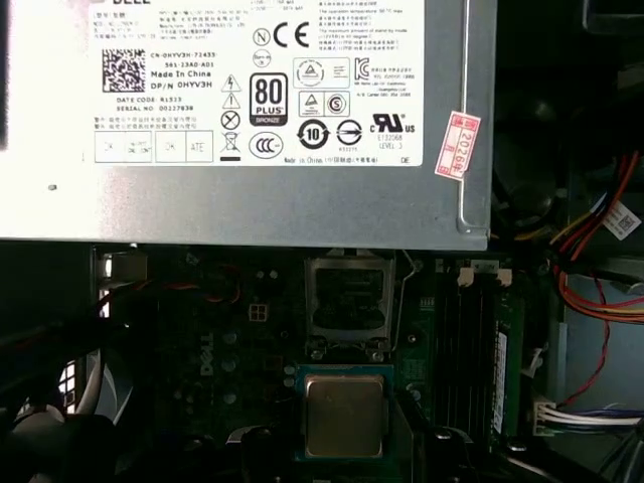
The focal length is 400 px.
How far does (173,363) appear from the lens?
0.24m

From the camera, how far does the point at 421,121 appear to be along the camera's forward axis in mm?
91

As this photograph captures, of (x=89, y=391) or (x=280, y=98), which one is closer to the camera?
(x=280, y=98)

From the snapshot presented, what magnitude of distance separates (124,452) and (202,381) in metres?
0.06

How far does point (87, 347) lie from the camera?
0.487ft

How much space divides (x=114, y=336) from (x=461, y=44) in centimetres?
16.3

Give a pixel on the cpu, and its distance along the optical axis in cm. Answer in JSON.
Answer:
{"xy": [345, 416], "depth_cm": 14.7}

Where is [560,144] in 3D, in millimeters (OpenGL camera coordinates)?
(137, 59, -226)

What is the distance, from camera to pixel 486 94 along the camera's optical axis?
0.09m

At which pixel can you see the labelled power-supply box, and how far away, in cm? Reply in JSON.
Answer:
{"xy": [242, 122], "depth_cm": 9.2}

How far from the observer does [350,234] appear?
9.2 cm

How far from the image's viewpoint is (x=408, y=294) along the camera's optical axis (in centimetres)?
23.5

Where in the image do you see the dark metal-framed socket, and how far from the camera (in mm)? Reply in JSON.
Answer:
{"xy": [349, 295], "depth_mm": 223}

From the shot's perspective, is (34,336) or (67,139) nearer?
(67,139)

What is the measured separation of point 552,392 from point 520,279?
81mm

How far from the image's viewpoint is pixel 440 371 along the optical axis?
23.4 centimetres

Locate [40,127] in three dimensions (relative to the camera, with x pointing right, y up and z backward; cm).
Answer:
(-6.6, 2.8, -9.3)

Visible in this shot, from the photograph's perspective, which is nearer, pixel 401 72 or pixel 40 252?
pixel 401 72

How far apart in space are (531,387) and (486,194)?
6.77 inches

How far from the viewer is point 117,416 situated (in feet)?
0.57
